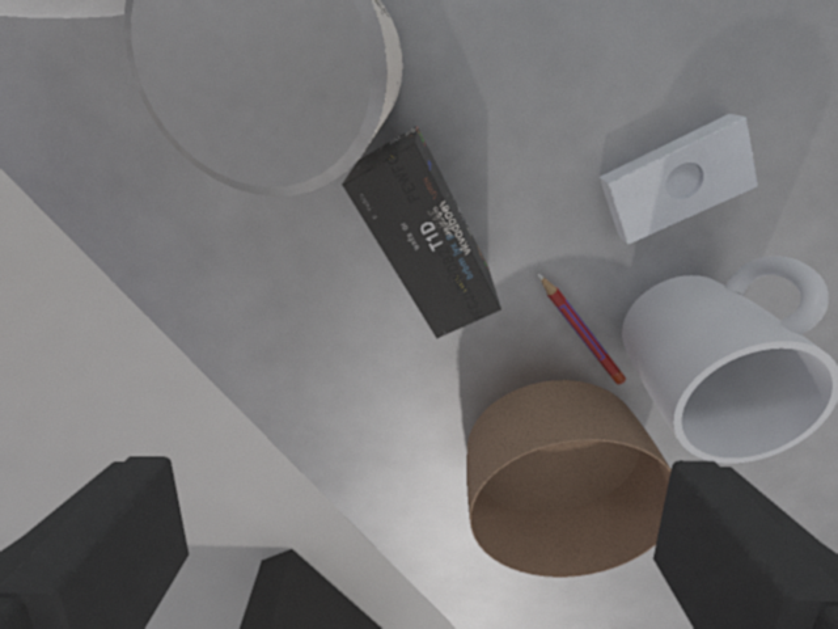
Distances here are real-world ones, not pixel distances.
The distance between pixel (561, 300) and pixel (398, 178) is 0.13 m.
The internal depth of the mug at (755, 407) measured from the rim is 0.07 m.
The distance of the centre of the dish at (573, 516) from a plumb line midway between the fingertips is 0.21 m.
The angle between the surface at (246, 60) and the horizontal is 0°.
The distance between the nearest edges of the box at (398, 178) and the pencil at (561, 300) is 0.03 m.
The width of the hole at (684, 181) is 0.02 m.
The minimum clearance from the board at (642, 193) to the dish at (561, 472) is 0.10 m.
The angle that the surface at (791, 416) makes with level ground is 90°.
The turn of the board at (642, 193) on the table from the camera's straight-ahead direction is 61°.
